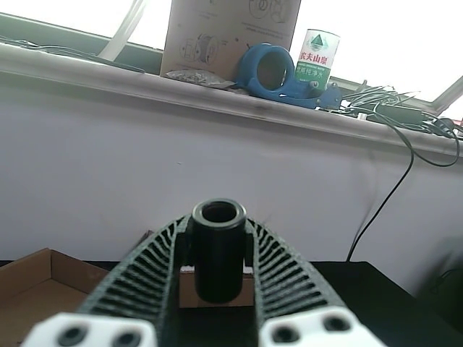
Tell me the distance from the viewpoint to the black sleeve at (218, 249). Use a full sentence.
From where the picture was taken, the black sleeve at (218, 249) is about 12 cm away.
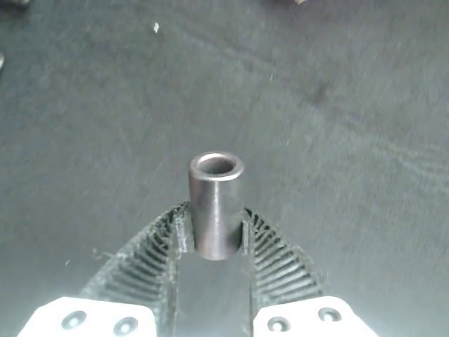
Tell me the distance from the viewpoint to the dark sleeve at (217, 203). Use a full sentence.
From where the picture was taken, the dark sleeve at (217, 203) is about 11 cm away.
